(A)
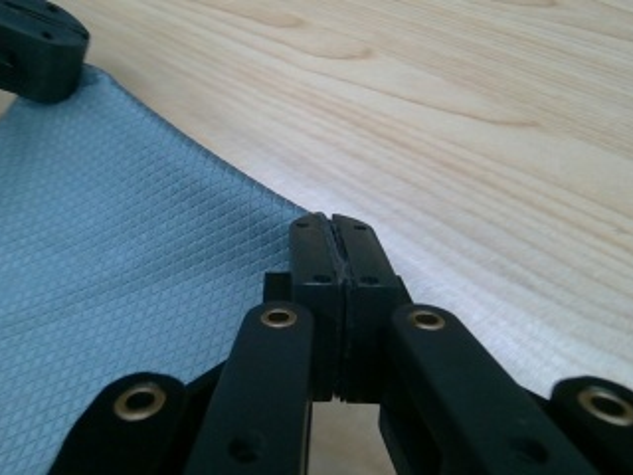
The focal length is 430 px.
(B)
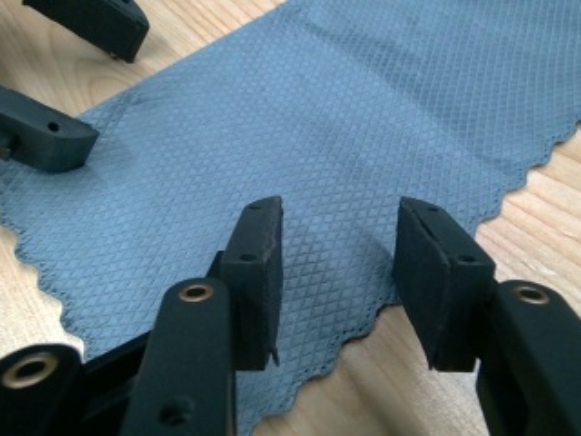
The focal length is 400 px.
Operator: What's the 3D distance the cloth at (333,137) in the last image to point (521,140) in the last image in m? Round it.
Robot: The distance is about 0.06 meters.
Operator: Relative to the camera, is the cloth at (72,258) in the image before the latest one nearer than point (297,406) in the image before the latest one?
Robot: No.
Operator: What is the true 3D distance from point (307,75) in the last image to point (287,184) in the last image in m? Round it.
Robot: roughly 0.05 meters
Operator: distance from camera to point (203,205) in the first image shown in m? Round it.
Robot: Around 0.11 meters.
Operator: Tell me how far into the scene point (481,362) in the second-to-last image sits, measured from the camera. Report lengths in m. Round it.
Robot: 0.06 meters from the camera.
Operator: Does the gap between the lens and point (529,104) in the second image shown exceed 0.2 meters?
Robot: No.
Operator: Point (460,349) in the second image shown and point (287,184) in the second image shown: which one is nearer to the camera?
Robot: Point (460,349) in the second image shown.
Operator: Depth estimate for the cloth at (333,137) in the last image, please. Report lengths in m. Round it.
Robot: It's roughly 0.14 meters from the lens.
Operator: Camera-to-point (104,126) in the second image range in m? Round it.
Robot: 0.14 meters.
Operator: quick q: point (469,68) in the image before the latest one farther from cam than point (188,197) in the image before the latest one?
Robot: Yes.
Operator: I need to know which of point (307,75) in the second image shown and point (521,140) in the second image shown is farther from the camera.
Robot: Point (307,75) in the second image shown, it's more distant.
